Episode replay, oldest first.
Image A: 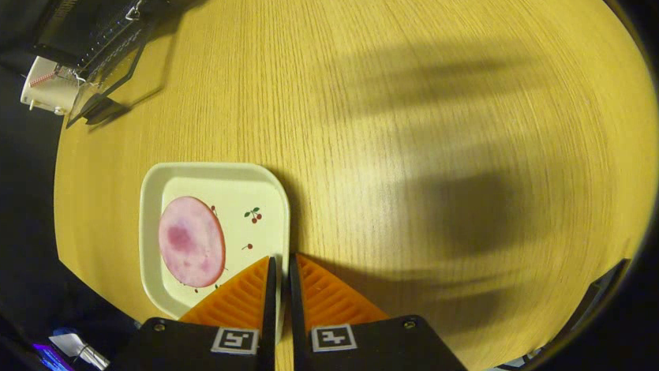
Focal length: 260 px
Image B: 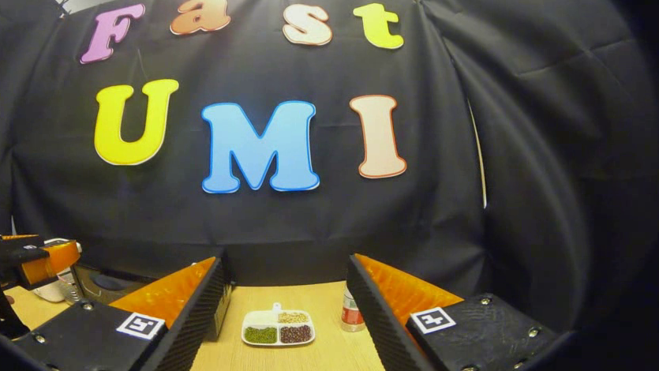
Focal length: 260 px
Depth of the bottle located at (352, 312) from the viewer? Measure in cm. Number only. 45.1
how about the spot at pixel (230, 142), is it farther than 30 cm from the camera yes
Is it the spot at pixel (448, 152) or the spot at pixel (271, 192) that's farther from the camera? spot at pixel (448, 152)
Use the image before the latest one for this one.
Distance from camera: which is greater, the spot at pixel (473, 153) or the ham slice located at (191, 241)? ham slice located at (191, 241)
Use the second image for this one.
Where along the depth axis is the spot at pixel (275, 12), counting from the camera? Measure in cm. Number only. 65.7
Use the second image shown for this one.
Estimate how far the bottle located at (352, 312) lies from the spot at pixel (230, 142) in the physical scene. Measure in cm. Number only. 55.2
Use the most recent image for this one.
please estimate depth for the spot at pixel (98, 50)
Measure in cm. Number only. 47.3
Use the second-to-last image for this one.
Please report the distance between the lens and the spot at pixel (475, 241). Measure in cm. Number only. 11.7
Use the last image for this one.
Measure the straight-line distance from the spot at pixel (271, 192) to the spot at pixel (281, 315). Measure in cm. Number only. 36.4
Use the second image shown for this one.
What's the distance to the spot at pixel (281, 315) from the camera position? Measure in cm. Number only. 51.3
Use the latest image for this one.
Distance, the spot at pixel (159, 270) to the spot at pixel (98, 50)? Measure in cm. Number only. 90.0
